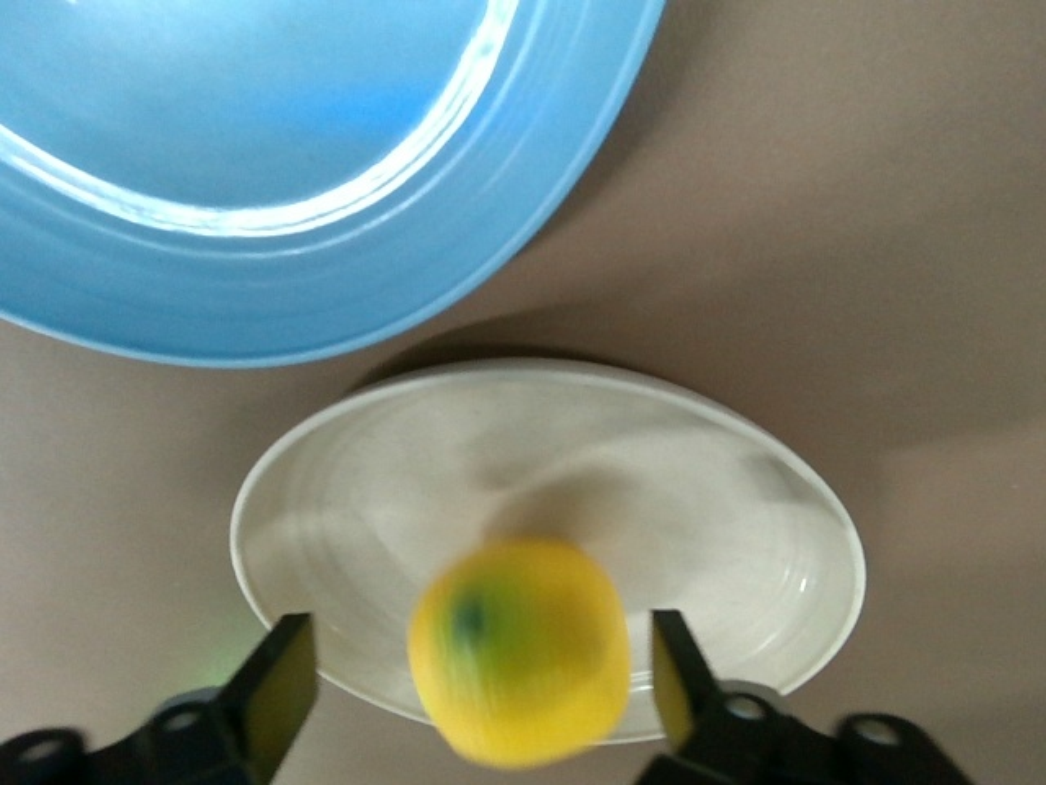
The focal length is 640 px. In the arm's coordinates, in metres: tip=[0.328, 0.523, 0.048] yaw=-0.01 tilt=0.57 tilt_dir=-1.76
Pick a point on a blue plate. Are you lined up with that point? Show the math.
Blue plate: pixel (312, 164)
Where the gripper would land: (486, 617)
Error right in the image ≈ -0.036 m
Error up in the image ≈ 0.106 m
Image right, in the arm's axes = (cos(yaw), sin(yaw)) = (cos(-0.01), sin(-0.01)) = (1.000, -0.010)
Image up, in the arm's axes = (-sin(yaw), cos(yaw)) = (0.010, 1.000)
Move = error right * image right + error up * image up = -0.036 * (1.000, -0.010) + 0.106 * (0.010, 1.000) = (-0.035, 0.106) m
Goal = tip + move = (0.328, 0.523) + (-0.035, 0.106) = (0.293, 0.629) m
Distance to move = sqrt((-0.035)^2 + 0.106^2) = 0.112 m
Lined up (within 0.02 m)? 0.112 >= 0.02, so no
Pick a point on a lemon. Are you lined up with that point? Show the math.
Lemon: pixel (520, 653)
Where the gripper would land: (486, 617)
Error right in the image ≈ 0.009 m
Error up in the image ≈ -0.005 m
Image right, in the arm's axes = (cos(yaw), sin(yaw)) = (cos(-0.01), sin(-0.01)) = (1.000, -0.010)
Image up, in the arm's axes = (-sin(yaw), cos(yaw)) = (0.010, 1.000)
Move = error right * image right + error up * image up = 0.009 * (1.000, -0.010) + (-0.005) * (0.010, 1.000) = (0.009, -0.005) m
Goal = tip + move = (0.328, 0.523) + (0.009, -0.005) = (0.337, 0.518) m
Distance to move = sqrt(0.009^2 + (-0.005)^2) = 0.010 m
Lined up (within 0.02 m)? 0.010 < 0.02, so yes
